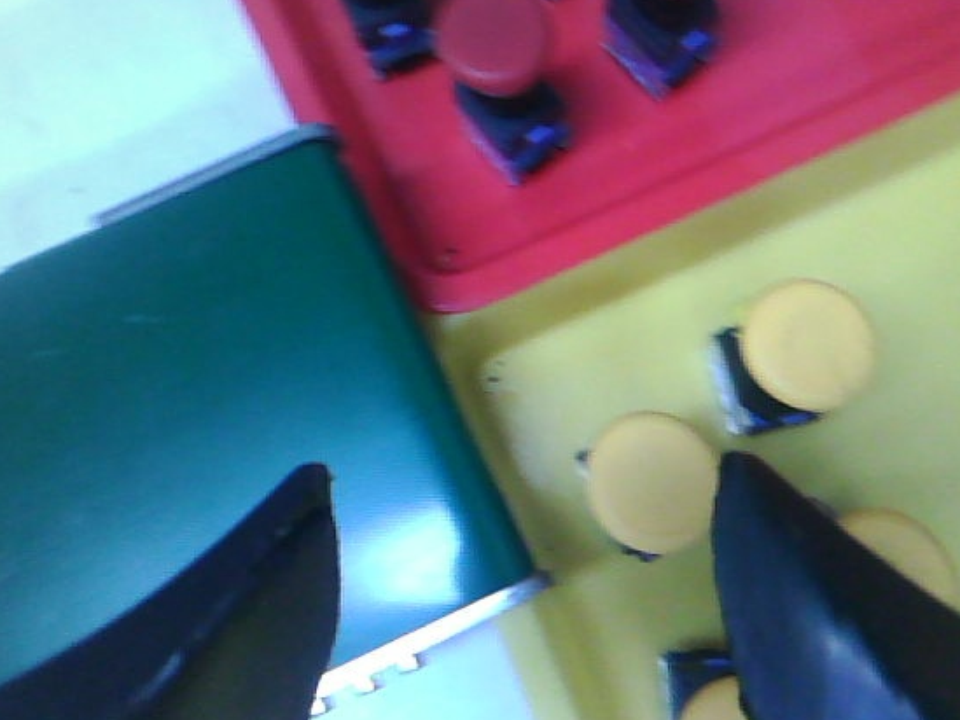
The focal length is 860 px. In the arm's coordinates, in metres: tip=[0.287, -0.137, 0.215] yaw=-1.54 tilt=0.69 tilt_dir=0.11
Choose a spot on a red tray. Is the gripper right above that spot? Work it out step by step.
Red tray: pixel (841, 51)
Spot straight below the gripper: (579, 560)
Error right in the image: about 0.115 m
Error up in the image: about 0.196 m
Image right, in the arm's axes = (cos(yaw), sin(yaw)) = (cos(-1.54), sin(-1.54)) = (0.031, -1.000)
Image up, in the arm's axes = (-sin(yaw), cos(yaw)) = (1.000, 0.031)
Move = error right * image right + error up * image up = 0.115 * (0.031, -1.000) + 0.196 * (1.000, 0.031) = (0.200, -0.109) m
Goal = tip + move = (0.287, -0.137) + (0.200, -0.109) = (0.487, -0.246) m
Length of the move = sqrt(0.200^2 + (-0.109)^2) = 0.228 m
Lined up (within 0.02 m)? 0.228 >= 0.02, so no
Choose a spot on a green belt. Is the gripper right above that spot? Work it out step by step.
Green belt: pixel (179, 399)
Spot straight below the gripper: (579, 560)
Error right in the image: about -0.116 m
Error up in the image: about 0.047 m
Image right, in the arm's axes = (cos(yaw), sin(yaw)) = (cos(-1.54), sin(-1.54)) = (0.031, -1.000)
Image up, in the arm's axes = (-sin(yaw), cos(yaw)) = (1.000, 0.031)
Move = error right * image right + error up * image up = -0.116 * (0.031, -1.000) + 0.047 * (1.000, 0.031) = (0.043, 0.117) m
Goal = tip + move = (0.287, -0.137) + (0.043, 0.117) = (0.330, -0.020) m
Length of the move = sqrt(0.043^2 + 0.117^2) = 0.125 m
Lined up (within 0.02 m)? 0.125 >= 0.02, so no
